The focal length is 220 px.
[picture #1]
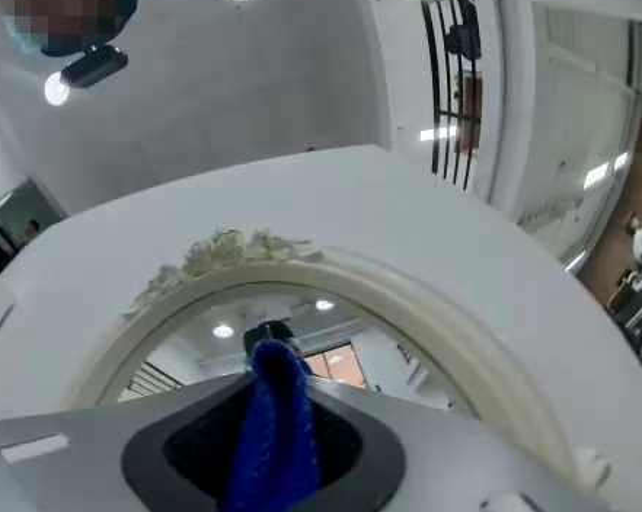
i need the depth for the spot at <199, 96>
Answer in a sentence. From the look of it, the spot at <199, 96> is 2.70 metres from the camera.
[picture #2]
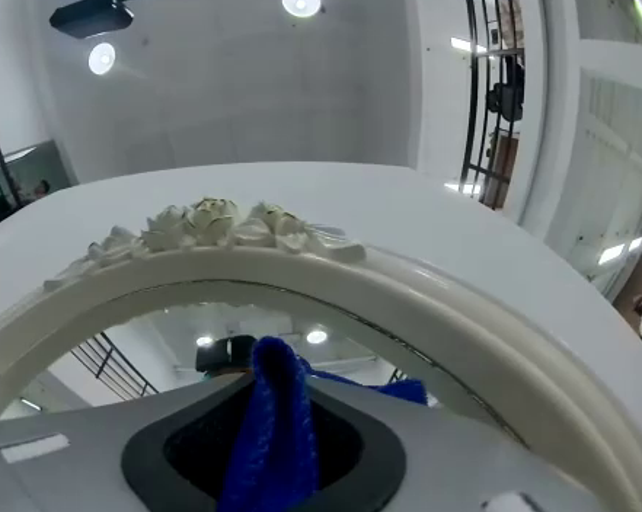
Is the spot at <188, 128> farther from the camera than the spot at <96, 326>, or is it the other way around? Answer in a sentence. Depth comparison of the spot at <188, 128> and the spot at <96, 326>: the farther is the spot at <188, 128>.
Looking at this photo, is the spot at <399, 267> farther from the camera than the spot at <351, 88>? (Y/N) N
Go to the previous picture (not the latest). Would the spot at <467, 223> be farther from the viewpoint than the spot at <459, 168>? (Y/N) N
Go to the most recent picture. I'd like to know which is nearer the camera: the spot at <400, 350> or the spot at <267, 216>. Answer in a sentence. Of the spot at <400, 350> and the spot at <267, 216>, the lower depth value goes to the spot at <400, 350>.
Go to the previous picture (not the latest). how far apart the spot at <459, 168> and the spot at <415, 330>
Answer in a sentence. The spot at <459, 168> and the spot at <415, 330> are 3.30 metres apart.
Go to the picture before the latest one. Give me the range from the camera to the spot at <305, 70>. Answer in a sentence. Relative to the camera, the spot at <305, 70> sits at a depth of 3.05 metres.
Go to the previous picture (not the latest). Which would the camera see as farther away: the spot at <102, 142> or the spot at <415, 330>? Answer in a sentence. Of the spot at <102, 142> and the spot at <415, 330>, the one with the larger depth is the spot at <102, 142>.
